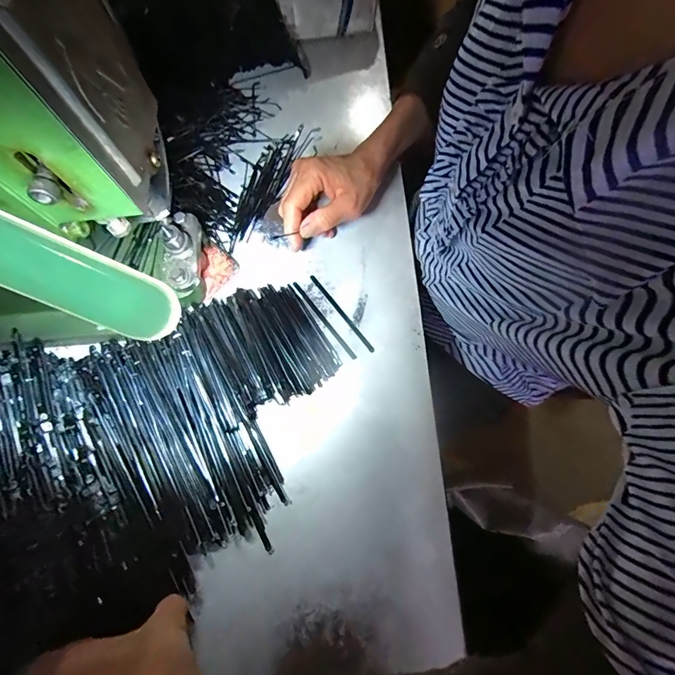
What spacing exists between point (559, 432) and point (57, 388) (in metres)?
0.815

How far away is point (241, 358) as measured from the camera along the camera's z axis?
334 millimetres

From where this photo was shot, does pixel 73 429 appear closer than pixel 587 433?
Yes

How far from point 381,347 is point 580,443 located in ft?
1.931

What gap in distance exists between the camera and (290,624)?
0.962ft

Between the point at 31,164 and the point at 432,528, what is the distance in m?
0.362

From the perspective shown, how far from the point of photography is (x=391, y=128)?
367 mm

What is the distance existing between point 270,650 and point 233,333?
261 millimetres

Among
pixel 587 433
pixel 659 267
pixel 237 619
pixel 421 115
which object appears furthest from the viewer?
pixel 587 433

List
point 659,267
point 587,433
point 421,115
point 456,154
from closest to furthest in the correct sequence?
point 659,267 → point 456,154 → point 421,115 → point 587,433

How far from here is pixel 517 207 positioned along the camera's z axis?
0.221 metres

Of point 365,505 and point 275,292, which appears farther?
point 275,292

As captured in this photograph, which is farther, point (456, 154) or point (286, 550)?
point (286, 550)

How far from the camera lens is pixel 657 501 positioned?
0.486ft

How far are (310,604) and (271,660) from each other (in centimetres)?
4.8

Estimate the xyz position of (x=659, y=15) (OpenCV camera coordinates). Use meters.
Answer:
(0.123, -0.123, 0.139)

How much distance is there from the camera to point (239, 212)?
39.9 cm

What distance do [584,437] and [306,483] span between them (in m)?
0.641

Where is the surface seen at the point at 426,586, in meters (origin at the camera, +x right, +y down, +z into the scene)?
(0.072, 0.200, 0.293)

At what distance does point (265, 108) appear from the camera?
1.455 feet

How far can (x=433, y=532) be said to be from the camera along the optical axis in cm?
30.5

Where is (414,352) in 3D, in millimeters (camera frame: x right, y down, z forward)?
(74, 15, 352)

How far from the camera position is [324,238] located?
386mm
